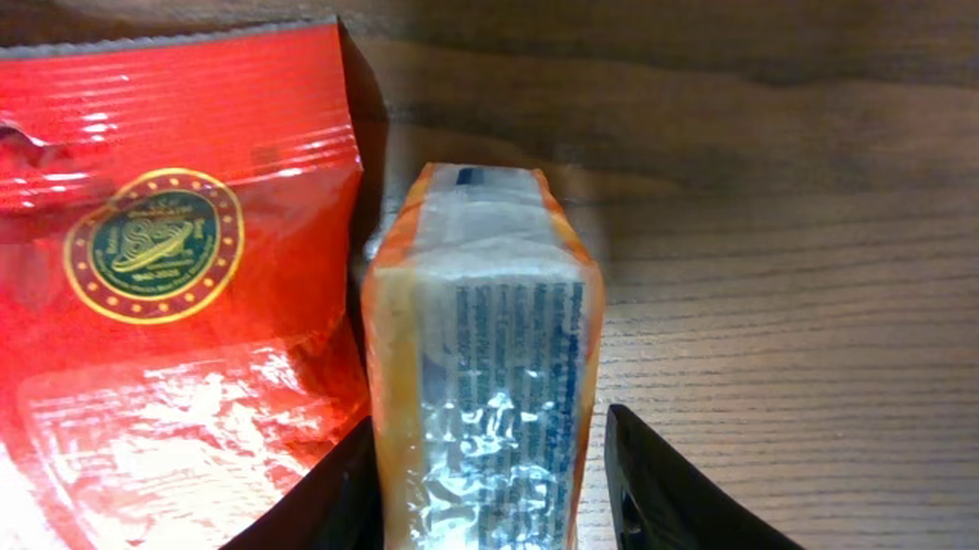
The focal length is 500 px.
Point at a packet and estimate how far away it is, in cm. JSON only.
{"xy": [488, 291], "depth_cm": 5.8}
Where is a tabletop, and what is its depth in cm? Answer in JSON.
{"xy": [796, 229], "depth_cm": 10.6}
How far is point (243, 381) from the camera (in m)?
0.085
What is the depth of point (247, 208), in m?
0.087
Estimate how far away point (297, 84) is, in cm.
8.8
